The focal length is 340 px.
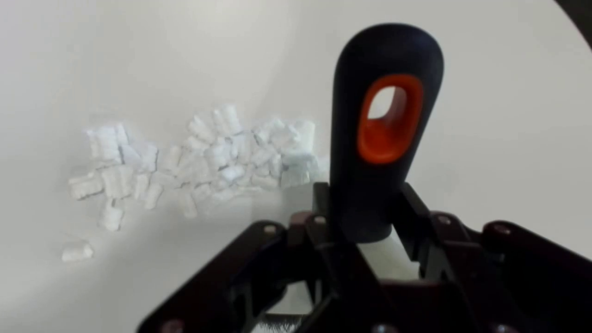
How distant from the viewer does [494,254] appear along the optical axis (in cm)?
11.6

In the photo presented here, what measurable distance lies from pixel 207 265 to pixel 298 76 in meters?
0.274

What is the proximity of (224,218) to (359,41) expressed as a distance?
29.1 centimetres

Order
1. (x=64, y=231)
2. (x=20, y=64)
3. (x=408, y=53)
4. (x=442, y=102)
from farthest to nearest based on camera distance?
1. (x=442, y=102)
2. (x=64, y=231)
3. (x=20, y=64)
4. (x=408, y=53)

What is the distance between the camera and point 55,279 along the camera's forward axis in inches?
13.43

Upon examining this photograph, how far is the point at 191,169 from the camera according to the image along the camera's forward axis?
1.128ft

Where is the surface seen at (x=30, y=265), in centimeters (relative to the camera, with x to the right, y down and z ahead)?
(-26.3, 9.6, 33.4)

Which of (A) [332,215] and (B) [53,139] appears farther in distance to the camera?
(B) [53,139]

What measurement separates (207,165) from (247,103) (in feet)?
0.246

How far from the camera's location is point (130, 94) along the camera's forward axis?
31.9cm

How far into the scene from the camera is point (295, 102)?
13.77 inches

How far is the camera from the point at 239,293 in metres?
0.095

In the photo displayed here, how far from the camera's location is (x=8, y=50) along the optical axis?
29.4 cm

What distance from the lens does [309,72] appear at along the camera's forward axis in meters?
0.346

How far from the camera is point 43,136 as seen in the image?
0.313 m

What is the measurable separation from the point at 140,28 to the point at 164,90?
5.7cm

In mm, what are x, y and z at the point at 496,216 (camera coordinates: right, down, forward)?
(247, 61, 424)

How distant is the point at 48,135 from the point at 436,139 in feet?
1.297

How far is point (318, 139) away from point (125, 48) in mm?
202

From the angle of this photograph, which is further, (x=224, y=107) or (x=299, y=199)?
(x=299, y=199)

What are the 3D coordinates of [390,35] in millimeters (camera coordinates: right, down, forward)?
(27, -39, 99)

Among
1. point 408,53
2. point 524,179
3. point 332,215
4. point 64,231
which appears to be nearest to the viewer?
point 408,53
